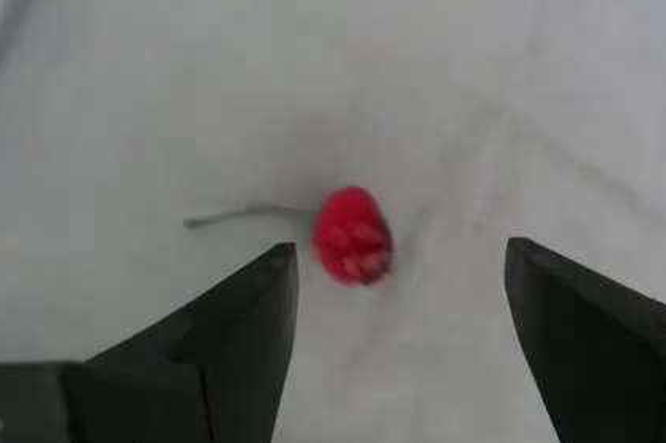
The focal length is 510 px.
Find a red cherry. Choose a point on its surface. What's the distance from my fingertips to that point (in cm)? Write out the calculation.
Where the fingertips would meet: pixel (399, 263), depth ≈ 11.0 cm
Red cherry: pixel (352, 238), depth ≈ 12.5 cm
Ahead = object depth - fingertip depth = 12.5 - 11.0 = 1.5 cm
Right of the fingertips ≈ -1.0 cm
Down from the fingertips ≈ -0.3 cm
Straight-line distance = √(ahead² + right² + down²) = √(1.5² + (-1.0)² + (-0.3)²) = 1.8 cm
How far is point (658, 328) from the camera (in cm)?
6.6
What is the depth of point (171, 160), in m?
0.12
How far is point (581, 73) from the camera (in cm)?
14.5
